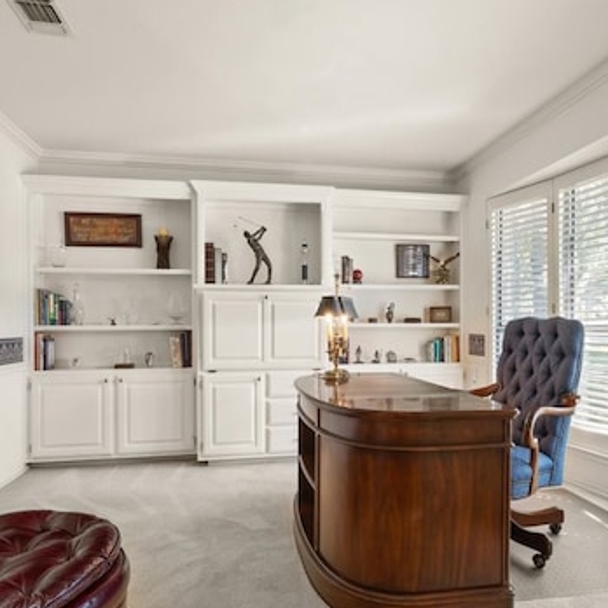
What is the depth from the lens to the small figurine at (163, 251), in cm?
445.7
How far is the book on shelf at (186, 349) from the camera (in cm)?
448.8
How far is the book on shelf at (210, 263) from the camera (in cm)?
443.0
